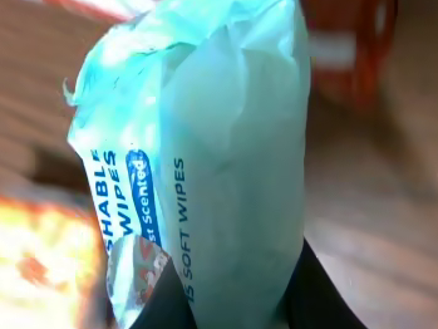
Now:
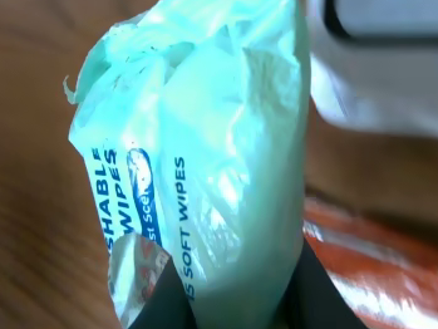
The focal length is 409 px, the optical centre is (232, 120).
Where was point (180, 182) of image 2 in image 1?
moved
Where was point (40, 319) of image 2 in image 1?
out of view
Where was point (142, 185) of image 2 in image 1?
moved
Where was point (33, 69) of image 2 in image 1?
out of view
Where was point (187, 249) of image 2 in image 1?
moved
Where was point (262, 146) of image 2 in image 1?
moved
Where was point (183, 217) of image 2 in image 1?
moved
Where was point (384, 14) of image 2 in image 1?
out of view
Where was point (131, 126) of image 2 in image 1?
moved
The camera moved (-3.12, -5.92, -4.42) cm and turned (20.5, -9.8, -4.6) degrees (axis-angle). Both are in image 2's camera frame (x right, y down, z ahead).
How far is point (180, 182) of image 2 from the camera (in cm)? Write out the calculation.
Same point in image 1: it moved, so can't triangulate
Estimated depth: about 6.9 cm
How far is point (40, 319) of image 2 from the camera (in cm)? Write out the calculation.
Same point in image 1: out of view, so can't triangulate
Estimated depth: about 27.5 cm
